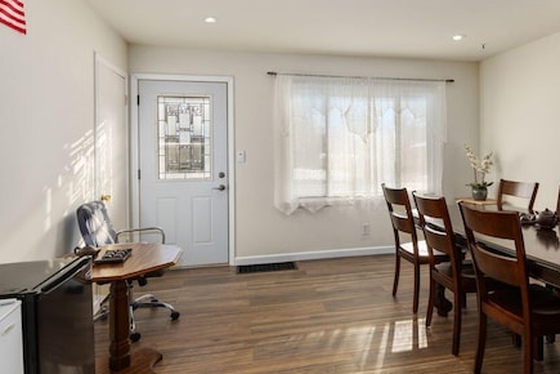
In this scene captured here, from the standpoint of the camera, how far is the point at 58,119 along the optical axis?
8.13 feet

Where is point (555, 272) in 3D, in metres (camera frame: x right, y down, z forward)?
(1.21, 0.37, 1.52)

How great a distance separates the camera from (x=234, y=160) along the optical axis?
13.7 ft

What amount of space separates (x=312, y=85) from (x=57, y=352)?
343 cm

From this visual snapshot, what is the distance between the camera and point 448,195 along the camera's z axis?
4576 millimetres

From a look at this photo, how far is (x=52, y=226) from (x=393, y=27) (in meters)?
3.07

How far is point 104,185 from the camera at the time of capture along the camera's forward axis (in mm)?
3375

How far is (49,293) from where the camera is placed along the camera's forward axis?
136 centimetres

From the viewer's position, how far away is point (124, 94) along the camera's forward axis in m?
3.85

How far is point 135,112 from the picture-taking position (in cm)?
402

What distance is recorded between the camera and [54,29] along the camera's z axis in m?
2.40

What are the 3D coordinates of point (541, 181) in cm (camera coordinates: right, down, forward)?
(274, -6, 358)

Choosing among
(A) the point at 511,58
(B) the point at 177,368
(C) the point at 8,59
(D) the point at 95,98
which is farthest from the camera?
(A) the point at 511,58

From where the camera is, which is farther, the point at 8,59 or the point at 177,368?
the point at 177,368

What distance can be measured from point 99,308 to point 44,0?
88.7 inches

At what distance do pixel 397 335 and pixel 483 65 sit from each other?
12.0 ft

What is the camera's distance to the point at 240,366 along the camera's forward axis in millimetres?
2303

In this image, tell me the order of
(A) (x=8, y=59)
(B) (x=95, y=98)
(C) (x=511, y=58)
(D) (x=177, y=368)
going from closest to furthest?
1. (A) (x=8, y=59)
2. (D) (x=177, y=368)
3. (B) (x=95, y=98)
4. (C) (x=511, y=58)

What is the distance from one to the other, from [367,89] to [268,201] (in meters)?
1.77

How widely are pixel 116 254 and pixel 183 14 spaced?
1955 mm

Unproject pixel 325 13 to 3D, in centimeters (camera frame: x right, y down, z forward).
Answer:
(38, -144, 291)

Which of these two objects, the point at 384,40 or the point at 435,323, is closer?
the point at 435,323

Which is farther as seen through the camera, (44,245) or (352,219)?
(352,219)
